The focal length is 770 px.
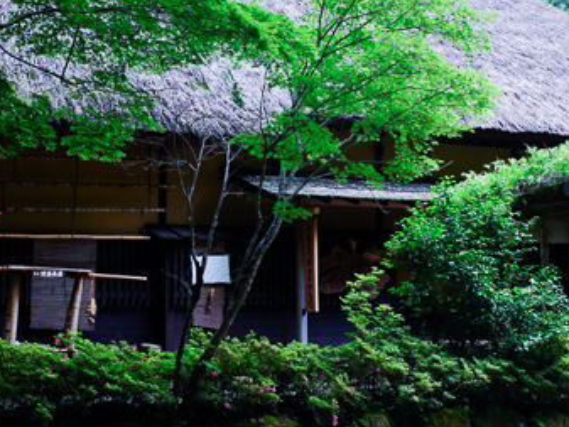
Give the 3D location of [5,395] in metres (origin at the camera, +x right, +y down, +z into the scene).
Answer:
(-2.29, 1.50, 6.34)

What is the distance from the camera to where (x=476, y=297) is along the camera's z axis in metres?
8.23

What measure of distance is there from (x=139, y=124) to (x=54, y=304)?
4448 mm

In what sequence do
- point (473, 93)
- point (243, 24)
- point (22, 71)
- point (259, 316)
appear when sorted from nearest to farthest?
point (243, 24) → point (473, 93) → point (22, 71) → point (259, 316)

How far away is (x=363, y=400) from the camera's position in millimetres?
7488

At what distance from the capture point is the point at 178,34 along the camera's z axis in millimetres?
6018

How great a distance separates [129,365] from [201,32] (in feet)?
10.0

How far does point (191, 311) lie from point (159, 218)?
510 cm

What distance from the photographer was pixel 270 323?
1211cm

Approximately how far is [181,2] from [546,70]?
35.4 ft

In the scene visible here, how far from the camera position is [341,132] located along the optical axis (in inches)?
489

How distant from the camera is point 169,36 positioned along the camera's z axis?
6089 mm

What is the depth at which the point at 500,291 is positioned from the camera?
8.27 m

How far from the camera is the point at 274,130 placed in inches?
262

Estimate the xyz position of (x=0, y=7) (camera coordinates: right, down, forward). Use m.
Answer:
(-4.04, -2.93, 10.71)

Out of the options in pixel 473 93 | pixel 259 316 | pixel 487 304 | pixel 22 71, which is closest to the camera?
pixel 473 93

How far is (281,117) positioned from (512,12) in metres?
12.2

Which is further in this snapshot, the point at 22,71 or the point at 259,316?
the point at 259,316

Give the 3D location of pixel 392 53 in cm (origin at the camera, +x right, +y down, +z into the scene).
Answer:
(93, -139, 666)

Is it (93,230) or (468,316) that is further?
(93,230)

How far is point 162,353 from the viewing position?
7438mm

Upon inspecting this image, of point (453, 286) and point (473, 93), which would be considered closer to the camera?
point (473, 93)

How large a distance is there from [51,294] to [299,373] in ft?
15.3
